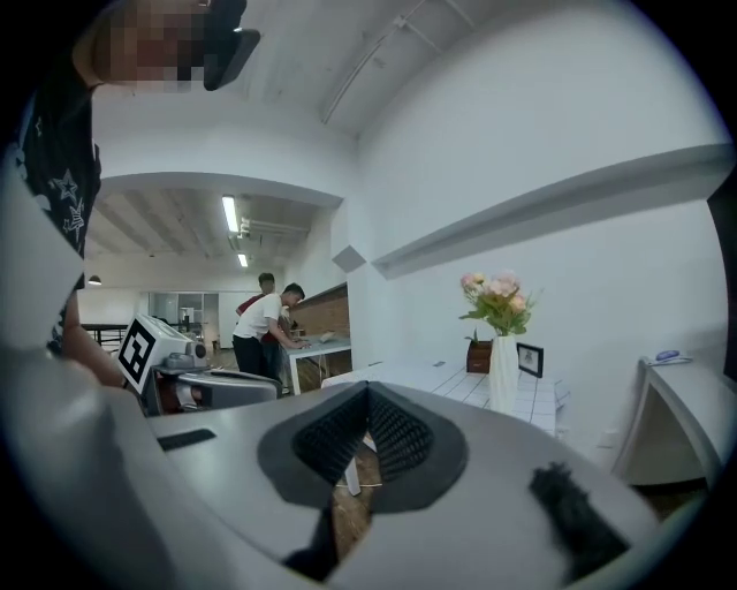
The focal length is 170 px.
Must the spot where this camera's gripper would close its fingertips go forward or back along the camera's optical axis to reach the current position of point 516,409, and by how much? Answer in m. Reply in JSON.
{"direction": "forward", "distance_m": 0.224}

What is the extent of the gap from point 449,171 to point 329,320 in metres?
2.55

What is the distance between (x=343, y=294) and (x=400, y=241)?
1.42 metres

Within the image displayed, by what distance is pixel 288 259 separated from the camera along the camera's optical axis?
5.36 m

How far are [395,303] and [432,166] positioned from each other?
3.288 feet

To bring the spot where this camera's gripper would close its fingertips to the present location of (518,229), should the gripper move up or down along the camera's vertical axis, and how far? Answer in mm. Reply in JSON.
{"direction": "up", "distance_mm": 368}

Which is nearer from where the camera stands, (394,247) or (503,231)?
(503,231)

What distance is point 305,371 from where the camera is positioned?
10.718 ft

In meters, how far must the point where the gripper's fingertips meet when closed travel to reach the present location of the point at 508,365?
0.40

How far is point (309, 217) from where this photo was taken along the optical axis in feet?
10.82

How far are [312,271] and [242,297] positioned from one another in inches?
170.28

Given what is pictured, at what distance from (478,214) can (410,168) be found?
613mm

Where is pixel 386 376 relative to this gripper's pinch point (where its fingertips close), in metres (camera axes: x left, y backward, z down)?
(-0.072, -0.630, 0.306)

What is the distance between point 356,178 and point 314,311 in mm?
2594

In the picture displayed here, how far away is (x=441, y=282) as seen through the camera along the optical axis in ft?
3.40

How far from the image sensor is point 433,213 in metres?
0.89

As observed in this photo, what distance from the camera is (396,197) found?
3.724ft

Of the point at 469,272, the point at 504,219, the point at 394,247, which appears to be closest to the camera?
the point at 504,219

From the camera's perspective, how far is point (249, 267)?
5570 millimetres

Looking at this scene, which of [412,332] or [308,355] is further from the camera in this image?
[308,355]

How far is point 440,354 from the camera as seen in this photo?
103.9 cm

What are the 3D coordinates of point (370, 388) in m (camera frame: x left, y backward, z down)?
(0.001, -0.106, 0.061)

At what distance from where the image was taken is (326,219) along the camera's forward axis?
255.6 centimetres

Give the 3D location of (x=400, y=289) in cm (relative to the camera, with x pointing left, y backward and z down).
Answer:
(-22.2, -134.5, -5.0)

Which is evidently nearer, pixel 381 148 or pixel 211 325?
pixel 381 148

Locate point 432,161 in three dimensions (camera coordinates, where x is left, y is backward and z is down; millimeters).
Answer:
(-365, -863, -812)

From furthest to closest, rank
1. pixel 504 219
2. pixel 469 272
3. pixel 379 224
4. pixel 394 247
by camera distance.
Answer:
pixel 379 224, pixel 394 247, pixel 469 272, pixel 504 219
